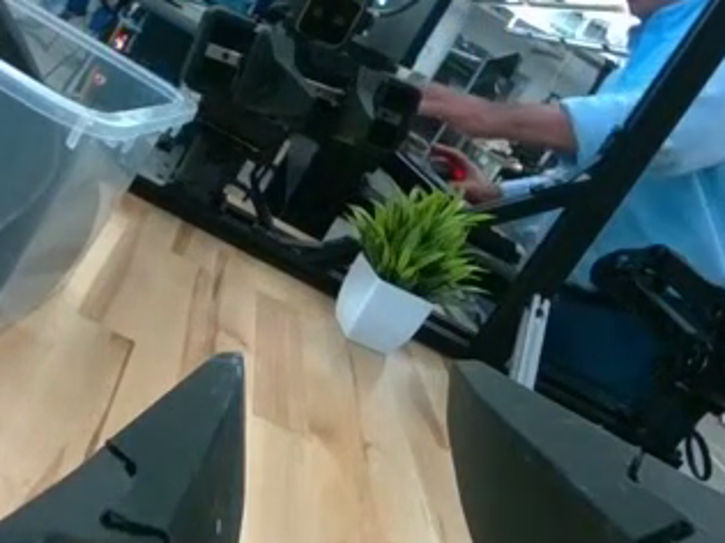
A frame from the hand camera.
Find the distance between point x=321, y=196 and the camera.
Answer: About 810 millimeters.
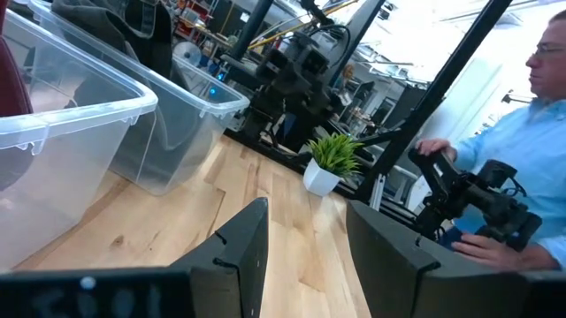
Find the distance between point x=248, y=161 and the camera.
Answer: About 659 millimeters.
